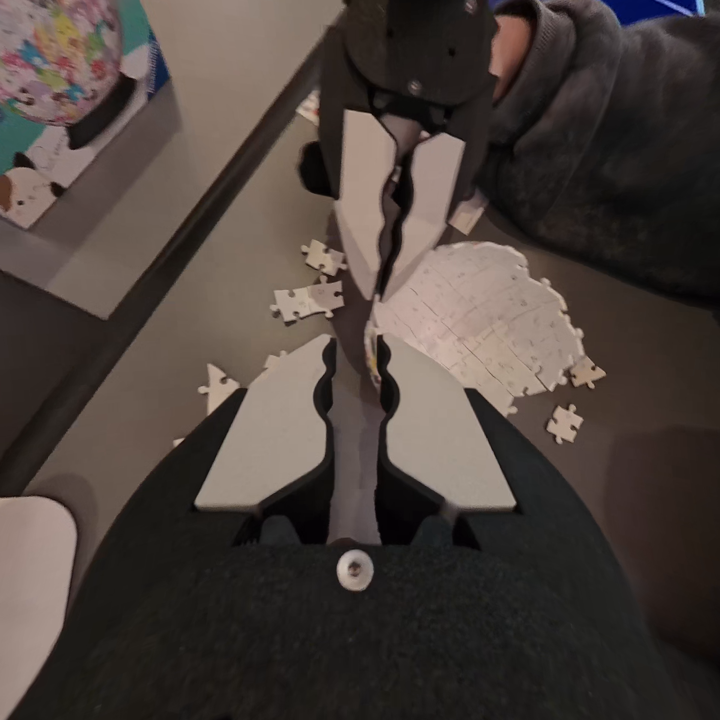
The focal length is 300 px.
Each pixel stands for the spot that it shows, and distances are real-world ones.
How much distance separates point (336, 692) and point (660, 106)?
1.318 ft

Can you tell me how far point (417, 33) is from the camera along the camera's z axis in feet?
0.462

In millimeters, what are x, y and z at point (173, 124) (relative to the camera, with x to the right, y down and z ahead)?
(-168, -212, 272)

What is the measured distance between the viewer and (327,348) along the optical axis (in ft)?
0.375

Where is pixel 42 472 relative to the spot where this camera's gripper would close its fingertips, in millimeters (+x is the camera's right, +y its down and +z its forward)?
(-212, 85, 59)

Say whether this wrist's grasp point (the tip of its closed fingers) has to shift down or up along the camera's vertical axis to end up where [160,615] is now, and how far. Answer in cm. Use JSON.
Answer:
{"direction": "down", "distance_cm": 4.7}

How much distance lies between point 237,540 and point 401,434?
0.043 m

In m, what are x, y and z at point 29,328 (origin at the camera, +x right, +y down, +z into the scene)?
(-0.239, -0.023, 0.218)

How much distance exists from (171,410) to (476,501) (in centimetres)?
23.1

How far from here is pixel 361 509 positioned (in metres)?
0.236

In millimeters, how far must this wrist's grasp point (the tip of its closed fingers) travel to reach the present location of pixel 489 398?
137

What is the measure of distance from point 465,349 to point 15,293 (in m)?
0.335

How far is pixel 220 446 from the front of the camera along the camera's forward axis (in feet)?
0.246

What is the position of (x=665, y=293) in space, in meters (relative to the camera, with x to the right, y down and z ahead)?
(0.345, -0.076, 0.342)

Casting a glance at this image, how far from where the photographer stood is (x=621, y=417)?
0.980 feet

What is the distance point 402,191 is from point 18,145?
25.9cm

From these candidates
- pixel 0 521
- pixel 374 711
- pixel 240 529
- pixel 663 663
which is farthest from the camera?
pixel 663 663

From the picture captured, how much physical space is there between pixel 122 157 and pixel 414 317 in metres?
0.283

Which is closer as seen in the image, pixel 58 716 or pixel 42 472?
pixel 58 716

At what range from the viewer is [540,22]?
0.200m

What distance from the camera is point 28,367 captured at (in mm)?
213

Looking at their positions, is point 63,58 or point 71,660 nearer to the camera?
point 71,660

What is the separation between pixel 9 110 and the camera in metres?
0.190

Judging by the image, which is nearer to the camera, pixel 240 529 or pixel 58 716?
pixel 58 716

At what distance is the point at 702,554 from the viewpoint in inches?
11.15

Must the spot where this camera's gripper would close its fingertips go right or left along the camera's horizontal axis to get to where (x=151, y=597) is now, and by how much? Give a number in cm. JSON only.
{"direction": "left", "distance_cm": 3.2}

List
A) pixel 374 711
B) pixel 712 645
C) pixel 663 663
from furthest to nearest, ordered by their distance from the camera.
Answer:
pixel 712 645
pixel 663 663
pixel 374 711
